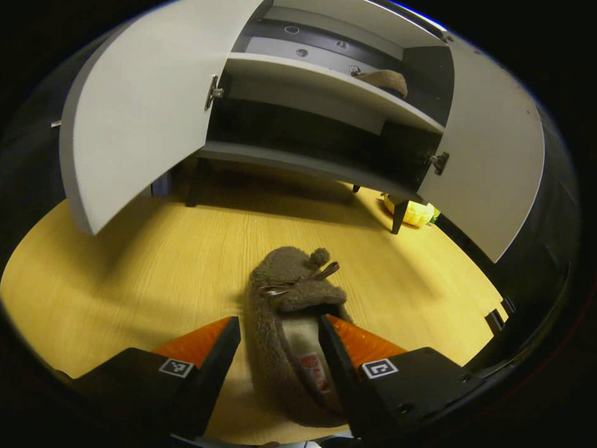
The camera is separated from the yellow wooden floor at (145,274) by 165 mm.
The shoe cabinet at (318,111) has a depth from the camera of 464 mm.
In the depth comparison of the spot at pixel (375,117) and the spot at pixel (210,246), the closer one is the spot at pixel (210,246).
The image puts the spot at pixel (373,353) at a depth of 81 mm.
The distance from the camera to the spot at pixel (391,307) comes out to 228 mm.
Judging by eye, the spot at pixel (156,264) is 182 mm from the camera.
As the crow flies, the yellow wooden floor at (145,274) to the shoe cabinet at (318,111) is 558 mm.
In the comparison between the spot at pixel (425,299) and the spot at pixel (195,313), the closer to the camera is the spot at pixel (195,313).
